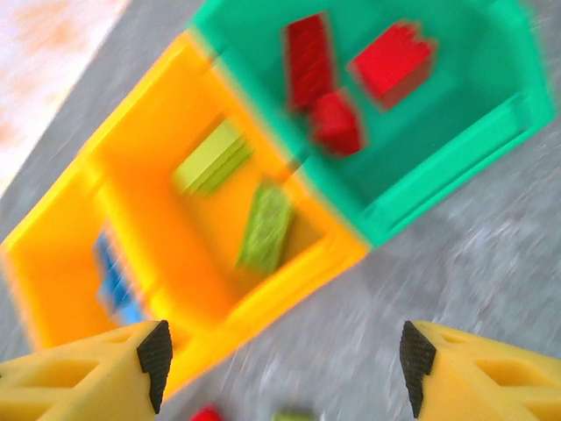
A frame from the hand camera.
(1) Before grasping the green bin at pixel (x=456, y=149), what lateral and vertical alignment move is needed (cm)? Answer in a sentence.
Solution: Aiming the tool tip at the green bin at pixel (x=456, y=149) without moving forward requires 9.2 centimeters to the right and 2.0 centimeters up.
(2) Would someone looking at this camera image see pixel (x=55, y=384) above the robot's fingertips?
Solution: No.
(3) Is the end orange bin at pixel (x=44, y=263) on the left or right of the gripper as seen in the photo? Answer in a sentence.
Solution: To reach the end orange bin at pixel (x=44, y=263), the hand has to go left.
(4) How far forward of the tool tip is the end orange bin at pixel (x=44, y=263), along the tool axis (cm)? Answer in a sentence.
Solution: The approach-axis offset between the TCP and the end orange bin at pixel (x=44, y=263) is 17.4 centimeters.
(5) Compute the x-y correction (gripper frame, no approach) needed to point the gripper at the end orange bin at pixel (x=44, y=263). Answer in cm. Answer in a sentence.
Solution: The alignment correction needed for the end orange bin at pixel (x=44, y=263) in gripper coordinates is 20.8 centimeters to the left and 9.9 centimeters down.
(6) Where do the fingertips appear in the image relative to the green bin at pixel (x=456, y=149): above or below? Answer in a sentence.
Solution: In the image, the fingertips are below the green bin at pixel (x=456, y=149).
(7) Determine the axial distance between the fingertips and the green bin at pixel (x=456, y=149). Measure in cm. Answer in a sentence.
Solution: The fingertips would draw level with the green bin at pixel (x=456, y=149) after a forward move of 11.0 centimeters.
